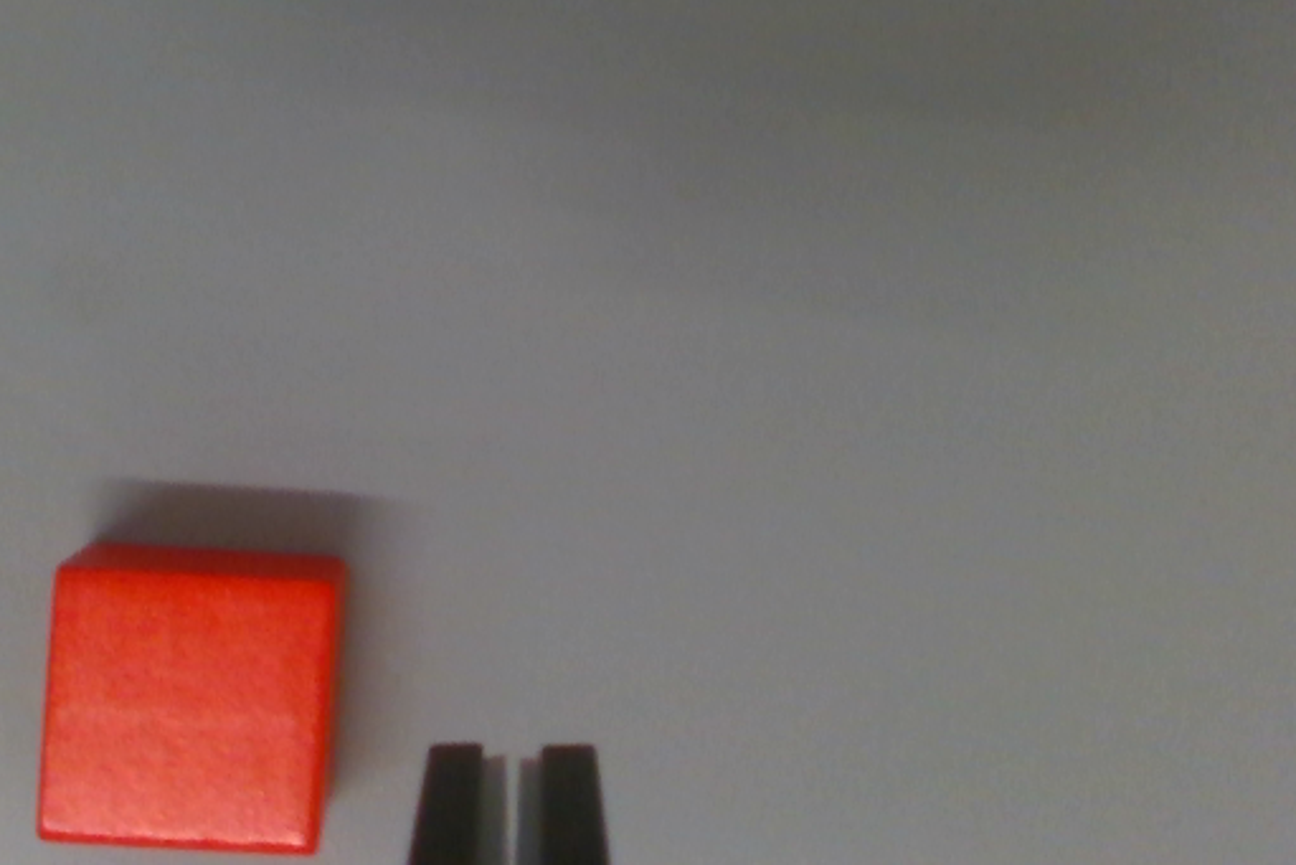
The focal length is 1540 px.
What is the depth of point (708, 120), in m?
0.264
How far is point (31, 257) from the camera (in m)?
0.261
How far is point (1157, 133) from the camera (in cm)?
26.6
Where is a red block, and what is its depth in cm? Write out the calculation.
Pixel: (194, 655)
Endpoints: (49, 688), (330, 709)
Size in the image = √((330 − 49)² + (709 − 688)²) = 282 px
True size ≈ 4.3 cm
Distance from the camera = focal length × true size ÷ size in the image = 1540 × 4.3 ÷ 282 = 23.5 cm
